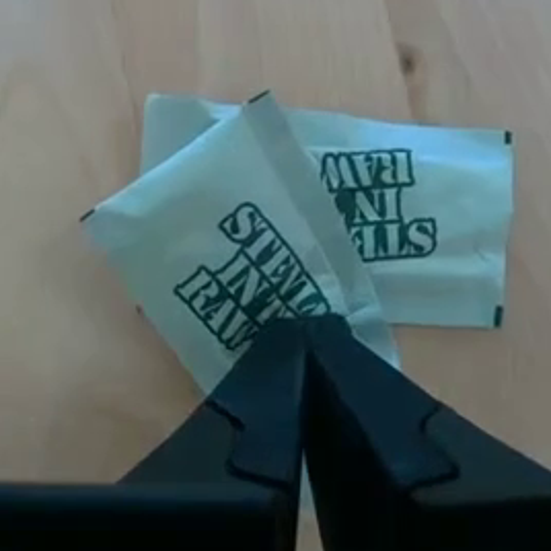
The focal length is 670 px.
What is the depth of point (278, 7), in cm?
10.6
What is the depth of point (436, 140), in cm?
10.3
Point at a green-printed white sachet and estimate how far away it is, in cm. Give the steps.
Pixel: (221, 237)
Endpoints: (165, 340), (341, 218)
Span in pixels = sqrt((341 - 165)^2 + (340 - 218)^2) = 214 px
Real span ≈ 3.2 cm
Distance from the camera = focal length * real span / span in pixels = 670 * 3.2 / 214 = 10.0 cm
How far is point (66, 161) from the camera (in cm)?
10.3
